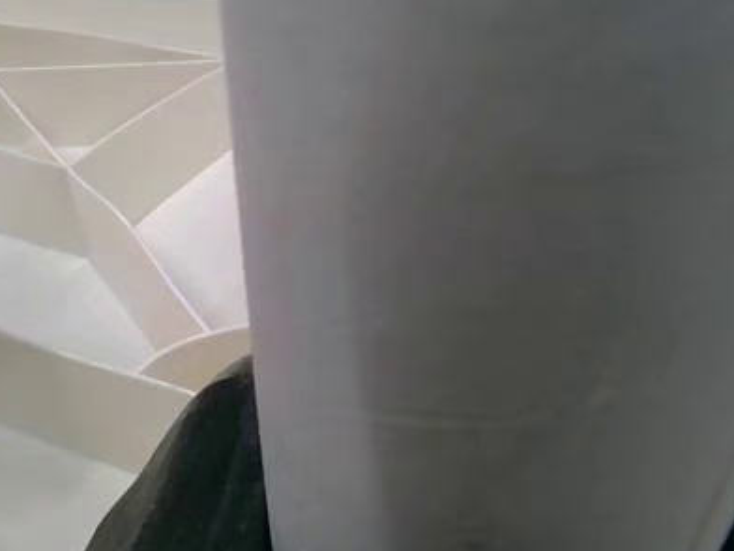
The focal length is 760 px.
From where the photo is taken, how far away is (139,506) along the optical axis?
62 millimetres

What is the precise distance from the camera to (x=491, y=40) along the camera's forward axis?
0.04 meters

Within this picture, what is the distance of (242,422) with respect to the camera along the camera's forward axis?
0.07 metres

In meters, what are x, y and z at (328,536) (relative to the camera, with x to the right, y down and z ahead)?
(-0.003, 0.020, 0.056)

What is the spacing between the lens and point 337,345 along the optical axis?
52 millimetres

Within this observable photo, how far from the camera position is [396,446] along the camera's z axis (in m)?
0.05

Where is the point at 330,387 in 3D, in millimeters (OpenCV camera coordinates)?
(-3, 8, 53)

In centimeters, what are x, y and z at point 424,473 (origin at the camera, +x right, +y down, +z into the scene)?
(0.4, 1.4, 5.2)

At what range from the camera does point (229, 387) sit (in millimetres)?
72

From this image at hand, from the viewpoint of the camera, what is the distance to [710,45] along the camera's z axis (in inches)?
1.71

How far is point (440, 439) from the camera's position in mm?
51

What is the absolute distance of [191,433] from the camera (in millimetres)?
67
